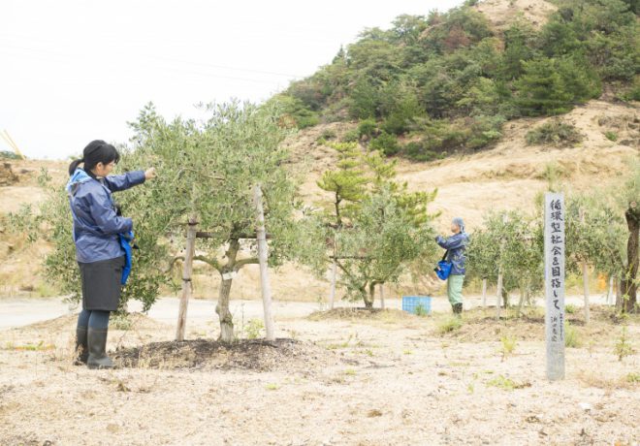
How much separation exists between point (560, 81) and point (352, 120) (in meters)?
17.2

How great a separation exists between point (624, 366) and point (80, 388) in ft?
17.1

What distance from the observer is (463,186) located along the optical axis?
116 ft

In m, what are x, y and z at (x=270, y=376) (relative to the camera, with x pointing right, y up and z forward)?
(-0.46, -1.42, 6.10)

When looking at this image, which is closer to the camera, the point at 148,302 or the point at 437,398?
the point at 437,398

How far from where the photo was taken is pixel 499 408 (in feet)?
15.9

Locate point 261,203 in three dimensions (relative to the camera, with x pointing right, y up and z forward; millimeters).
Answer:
(-631, 214, 7117)

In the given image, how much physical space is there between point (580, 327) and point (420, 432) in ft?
22.2

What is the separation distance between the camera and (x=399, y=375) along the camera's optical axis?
20.8 ft

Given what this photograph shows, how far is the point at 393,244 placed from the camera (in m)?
14.5

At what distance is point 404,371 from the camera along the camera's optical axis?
6578 mm

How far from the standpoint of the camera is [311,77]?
66750 mm

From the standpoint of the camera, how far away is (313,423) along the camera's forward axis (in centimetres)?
465

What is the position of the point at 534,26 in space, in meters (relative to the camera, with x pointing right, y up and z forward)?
(19.18, 17.53, 59.09)

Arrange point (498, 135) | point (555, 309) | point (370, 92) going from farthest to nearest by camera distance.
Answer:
point (370, 92) → point (498, 135) → point (555, 309)

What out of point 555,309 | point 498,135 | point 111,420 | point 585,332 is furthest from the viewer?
point 498,135

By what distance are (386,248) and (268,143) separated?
7.76m

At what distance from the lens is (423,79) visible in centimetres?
5294

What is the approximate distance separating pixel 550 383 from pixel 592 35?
52.3 metres

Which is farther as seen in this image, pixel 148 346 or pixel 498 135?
pixel 498 135

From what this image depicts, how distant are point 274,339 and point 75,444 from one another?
3541mm

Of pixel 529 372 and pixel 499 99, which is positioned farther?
pixel 499 99

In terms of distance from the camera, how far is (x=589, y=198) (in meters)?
12.9
